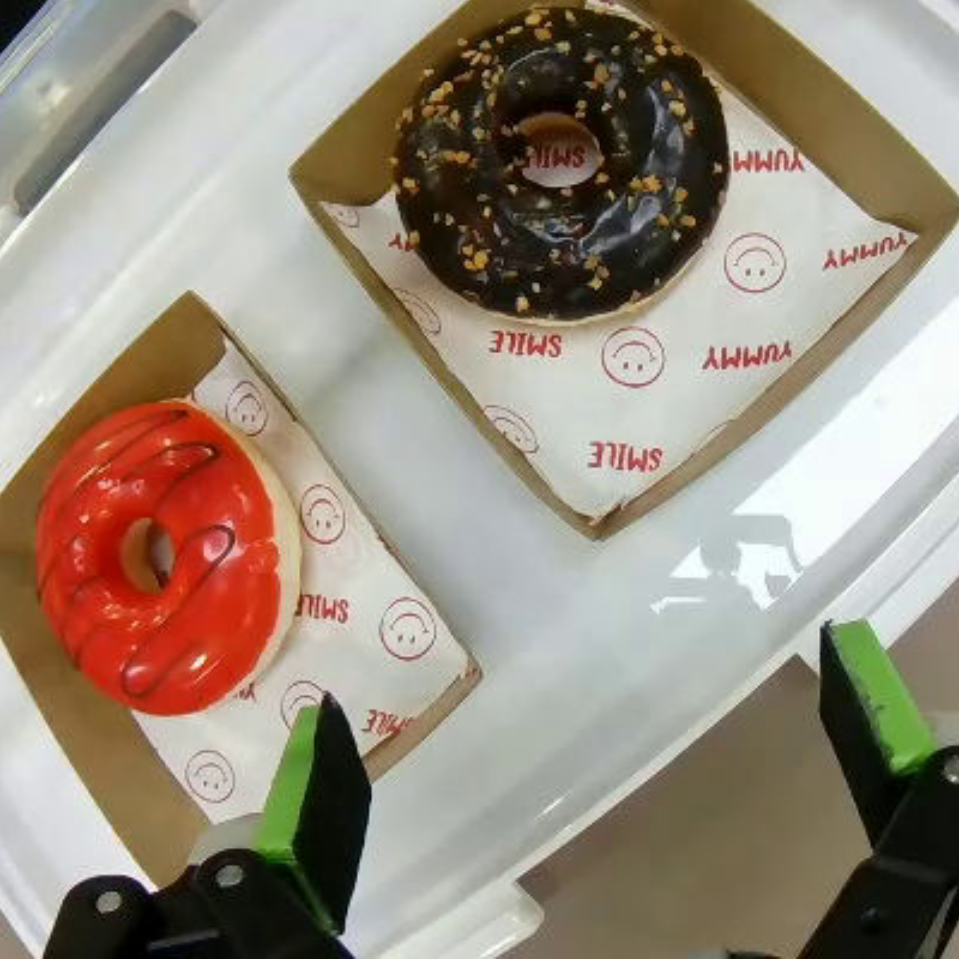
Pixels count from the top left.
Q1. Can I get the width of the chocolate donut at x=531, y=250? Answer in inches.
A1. roughly 4 in

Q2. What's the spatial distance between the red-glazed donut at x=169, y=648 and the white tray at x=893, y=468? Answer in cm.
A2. roughly 21 cm

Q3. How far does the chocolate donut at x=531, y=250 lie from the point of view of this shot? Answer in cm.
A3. roughly 22 cm

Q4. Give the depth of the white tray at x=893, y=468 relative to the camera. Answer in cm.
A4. roughly 22 cm

